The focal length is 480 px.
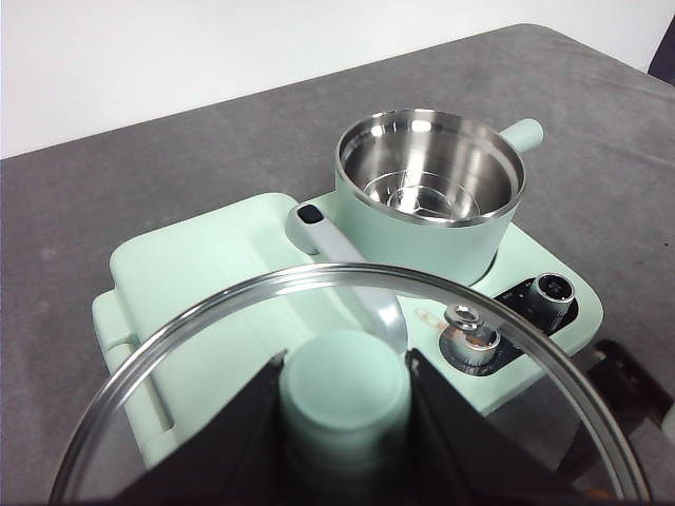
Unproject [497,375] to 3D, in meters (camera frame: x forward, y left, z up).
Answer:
(0.357, -0.113, -0.091)

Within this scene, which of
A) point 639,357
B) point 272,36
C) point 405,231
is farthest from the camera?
point 272,36

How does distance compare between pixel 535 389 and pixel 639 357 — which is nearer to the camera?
pixel 535 389

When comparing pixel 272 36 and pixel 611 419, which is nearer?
pixel 611 419

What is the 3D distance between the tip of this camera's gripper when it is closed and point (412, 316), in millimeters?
274

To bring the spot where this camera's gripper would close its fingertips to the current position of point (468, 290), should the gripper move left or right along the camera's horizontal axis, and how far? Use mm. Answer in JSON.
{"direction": "right", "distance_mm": 44}

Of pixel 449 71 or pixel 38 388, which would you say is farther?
pixel 449 71

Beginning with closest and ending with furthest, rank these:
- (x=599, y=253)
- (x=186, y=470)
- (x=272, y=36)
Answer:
(x=186, y=470) < (x=599, y=253) < (x=272, y=36)

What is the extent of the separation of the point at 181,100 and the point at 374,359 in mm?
669

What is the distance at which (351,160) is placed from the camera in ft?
1.379

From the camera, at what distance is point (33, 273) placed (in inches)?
18.72

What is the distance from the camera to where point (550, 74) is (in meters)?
0.821

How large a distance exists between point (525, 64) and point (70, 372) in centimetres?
82.1

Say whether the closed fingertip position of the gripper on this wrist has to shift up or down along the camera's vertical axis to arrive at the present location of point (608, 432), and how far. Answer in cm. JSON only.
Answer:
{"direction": "down", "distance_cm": 2.1}

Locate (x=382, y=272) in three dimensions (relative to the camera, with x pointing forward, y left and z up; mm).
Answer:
(187, -14, -7)

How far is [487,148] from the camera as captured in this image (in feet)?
1.398

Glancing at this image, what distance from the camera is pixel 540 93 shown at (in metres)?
0.773

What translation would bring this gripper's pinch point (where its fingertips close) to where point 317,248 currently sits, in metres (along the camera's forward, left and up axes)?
(0.231, 0.021, 0.034)

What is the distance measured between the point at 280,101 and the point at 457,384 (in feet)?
1.729

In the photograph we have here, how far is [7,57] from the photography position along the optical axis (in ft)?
1.750

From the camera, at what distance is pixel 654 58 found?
1442mm

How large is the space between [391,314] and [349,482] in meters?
0.213

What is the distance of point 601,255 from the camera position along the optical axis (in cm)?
53.1

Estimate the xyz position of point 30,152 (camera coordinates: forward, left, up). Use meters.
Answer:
(0.609, 0.399, 0.128)

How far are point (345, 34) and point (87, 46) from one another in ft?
1.229

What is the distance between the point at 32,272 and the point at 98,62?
0.278 meters

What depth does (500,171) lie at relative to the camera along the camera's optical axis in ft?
1.362
